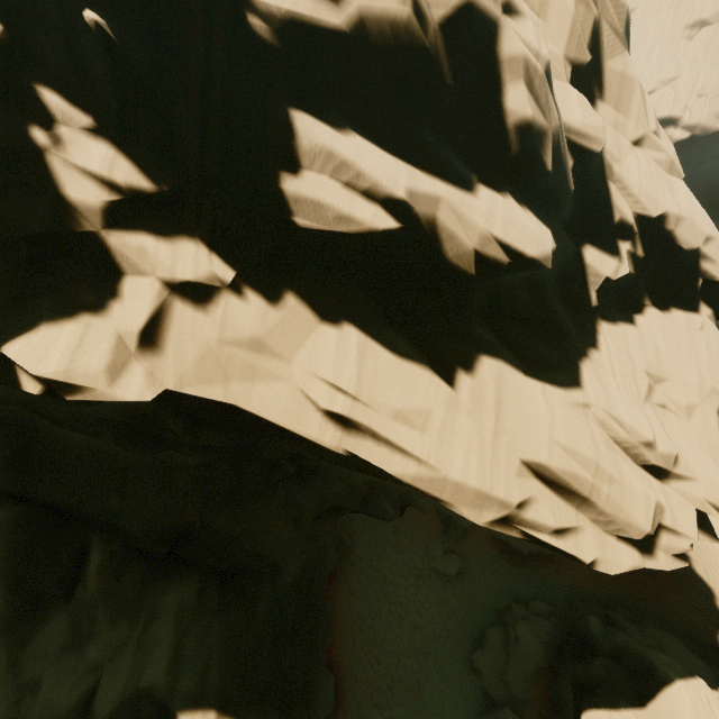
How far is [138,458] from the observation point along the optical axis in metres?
9.43

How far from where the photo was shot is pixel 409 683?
15953 mm

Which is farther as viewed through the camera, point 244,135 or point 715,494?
point 715,494

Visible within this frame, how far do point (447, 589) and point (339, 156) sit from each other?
2192cm

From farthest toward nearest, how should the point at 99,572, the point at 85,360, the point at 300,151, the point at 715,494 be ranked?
the point at 715,494 → the point at 99,572 → the point at 300,151 → the point at 85,360

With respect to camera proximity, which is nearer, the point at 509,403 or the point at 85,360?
the point at 85,360

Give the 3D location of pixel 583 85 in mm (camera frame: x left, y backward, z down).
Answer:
(-6132, -9836, -7485)

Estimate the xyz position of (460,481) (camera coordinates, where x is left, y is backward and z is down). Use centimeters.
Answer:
(-200, -714, 242)

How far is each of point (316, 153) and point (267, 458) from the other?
6799 millimetres

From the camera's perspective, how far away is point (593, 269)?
9.77 meters

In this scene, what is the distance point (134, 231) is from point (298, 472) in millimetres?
6805

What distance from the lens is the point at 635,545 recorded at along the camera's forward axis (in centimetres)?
859

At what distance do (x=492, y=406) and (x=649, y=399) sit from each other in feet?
18.8

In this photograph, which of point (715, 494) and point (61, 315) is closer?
point (61, 315)

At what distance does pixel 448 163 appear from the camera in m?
6.75

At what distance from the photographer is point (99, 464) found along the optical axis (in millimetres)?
9109

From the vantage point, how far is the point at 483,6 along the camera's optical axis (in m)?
6.05

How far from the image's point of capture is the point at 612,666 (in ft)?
42.3

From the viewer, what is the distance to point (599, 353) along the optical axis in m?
9.77

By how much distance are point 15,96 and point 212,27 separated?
3.33m

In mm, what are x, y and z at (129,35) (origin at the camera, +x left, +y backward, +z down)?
(3280, -5133, -4628)

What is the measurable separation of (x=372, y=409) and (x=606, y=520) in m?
6.22

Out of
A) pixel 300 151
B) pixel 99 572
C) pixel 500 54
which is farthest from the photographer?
pixel 99 572
